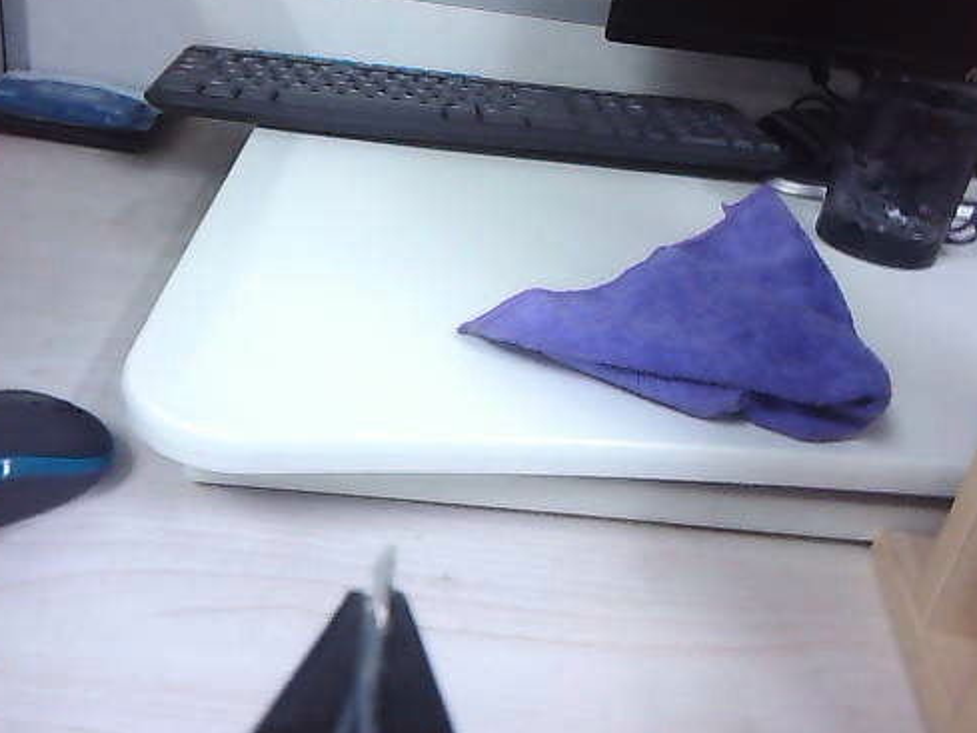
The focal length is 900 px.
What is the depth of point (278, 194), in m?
0.508
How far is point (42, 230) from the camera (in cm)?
54.3
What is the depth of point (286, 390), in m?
0.344
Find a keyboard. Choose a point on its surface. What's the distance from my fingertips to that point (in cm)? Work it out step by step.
Where the fingertips would meet: pixel (380, 623), depth ≈ 9.5 cm
Keyboard: pixel (294, 92), depth ≈ 61.7 cm
Ahead = object depth - fingertip depth = 61.7 - 9.5 = 52.2 cm
Right of the fingertips ≈ -10.9 cm
Down from the fingertips ≈ -15.2 cm
Straight-line distance = √(ahead² + right² + down²) = √(52.2² + (-10.9)² + (-15.2)²) = 55.4 cm
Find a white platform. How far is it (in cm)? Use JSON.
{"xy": [298, 358], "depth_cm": 36.4}
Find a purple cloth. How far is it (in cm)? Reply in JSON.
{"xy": [728, 326], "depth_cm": 37.6}
